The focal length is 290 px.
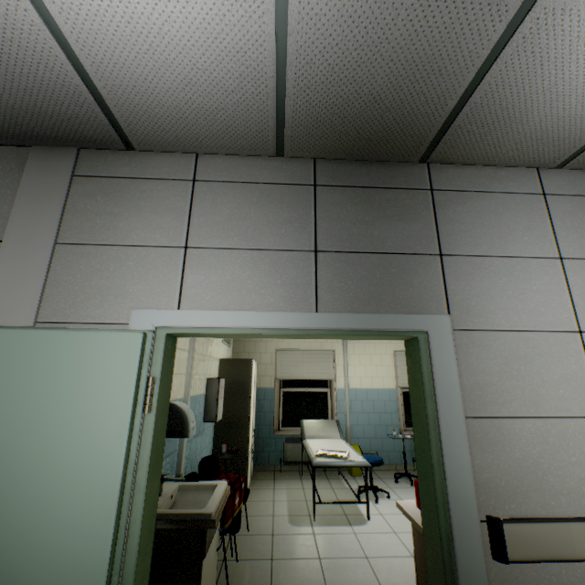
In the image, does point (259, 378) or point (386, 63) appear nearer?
point (386, 63)

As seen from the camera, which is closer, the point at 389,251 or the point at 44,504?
the point at 44,504

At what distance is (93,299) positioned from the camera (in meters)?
1.71

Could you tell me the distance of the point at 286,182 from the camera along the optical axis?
199 cm

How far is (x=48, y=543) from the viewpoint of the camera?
127 centimetres

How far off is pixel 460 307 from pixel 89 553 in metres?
2.26

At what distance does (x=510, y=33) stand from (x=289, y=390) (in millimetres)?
6240

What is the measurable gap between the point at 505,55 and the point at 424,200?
80 centimetres

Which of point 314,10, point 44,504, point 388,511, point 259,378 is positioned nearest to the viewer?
point 314,10

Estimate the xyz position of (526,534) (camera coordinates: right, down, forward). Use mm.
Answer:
(1162, 1198, 1449)

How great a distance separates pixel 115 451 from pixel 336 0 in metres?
2.21

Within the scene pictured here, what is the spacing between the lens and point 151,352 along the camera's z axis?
1609 mm

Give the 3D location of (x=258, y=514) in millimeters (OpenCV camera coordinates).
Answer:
(-475, 3070, 4051)

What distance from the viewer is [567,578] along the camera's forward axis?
1.44m

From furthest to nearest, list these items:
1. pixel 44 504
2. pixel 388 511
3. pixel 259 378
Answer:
1. pixel 259 378
2. pixel 388 511
3. pixel 44 504

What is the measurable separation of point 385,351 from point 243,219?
18.7 feet

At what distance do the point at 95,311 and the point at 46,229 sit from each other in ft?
2.04

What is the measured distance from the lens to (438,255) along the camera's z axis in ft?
6.23

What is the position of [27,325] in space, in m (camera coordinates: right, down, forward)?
(-1.47, 0.19, 1.62)

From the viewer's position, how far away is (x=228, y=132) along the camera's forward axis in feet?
6.01

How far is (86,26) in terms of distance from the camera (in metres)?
1.28

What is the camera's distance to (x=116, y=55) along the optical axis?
1.39m

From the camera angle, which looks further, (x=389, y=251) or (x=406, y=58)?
(x=389, y=251)
